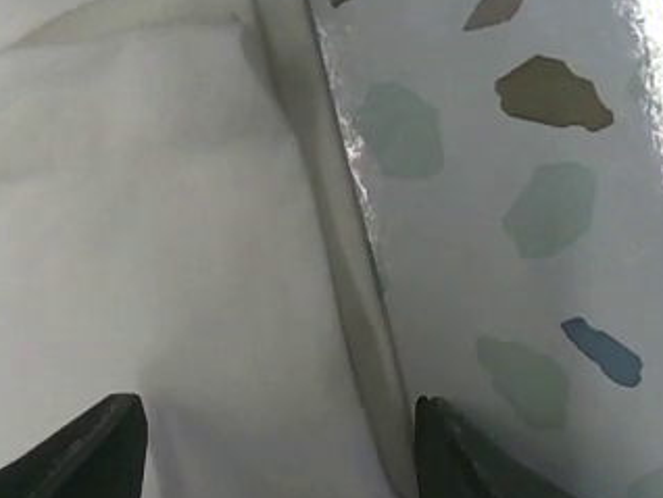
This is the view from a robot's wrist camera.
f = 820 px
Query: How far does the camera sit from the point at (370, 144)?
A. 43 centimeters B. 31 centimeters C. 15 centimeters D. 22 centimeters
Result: C
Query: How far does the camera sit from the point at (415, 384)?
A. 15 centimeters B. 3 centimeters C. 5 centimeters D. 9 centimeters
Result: A
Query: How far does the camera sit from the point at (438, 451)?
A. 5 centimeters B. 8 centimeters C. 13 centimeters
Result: C
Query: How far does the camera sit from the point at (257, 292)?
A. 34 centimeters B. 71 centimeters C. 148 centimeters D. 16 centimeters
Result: D
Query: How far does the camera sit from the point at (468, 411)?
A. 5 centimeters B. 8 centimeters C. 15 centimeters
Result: C
